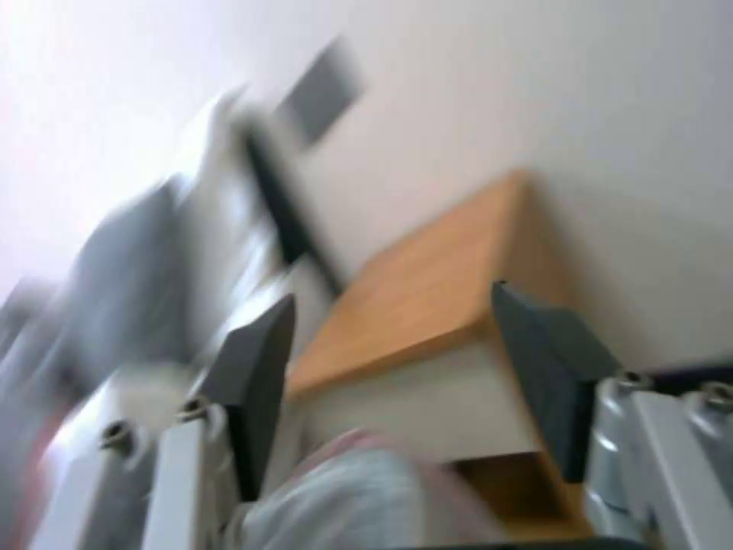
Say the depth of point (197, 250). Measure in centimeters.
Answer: 78.5 centimeters
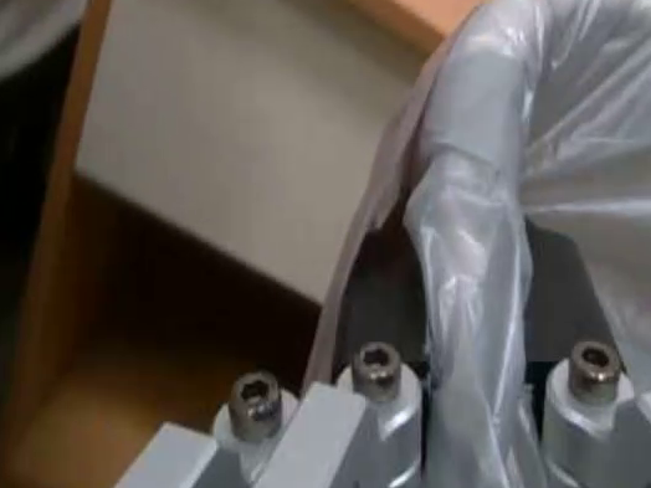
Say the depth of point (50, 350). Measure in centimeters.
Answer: 49.3 centimeters
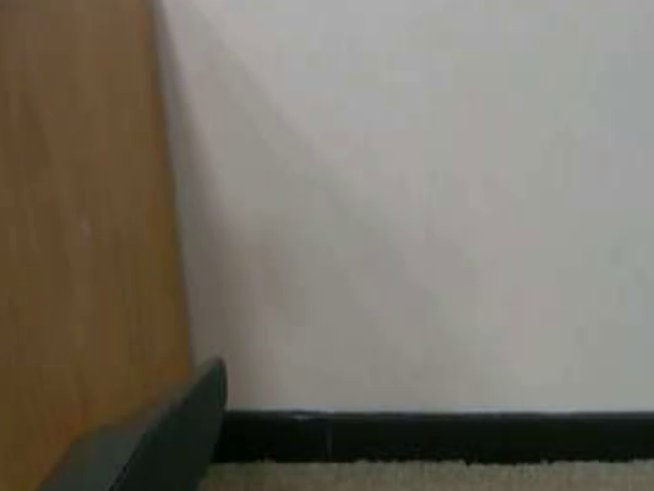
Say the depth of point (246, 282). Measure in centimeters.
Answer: 69.5 centimeters
